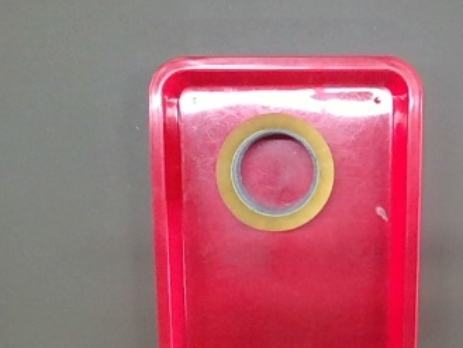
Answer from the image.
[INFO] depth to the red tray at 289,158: 0.561 m
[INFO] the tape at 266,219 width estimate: 0.115 m
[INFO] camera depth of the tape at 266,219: 0.540 m
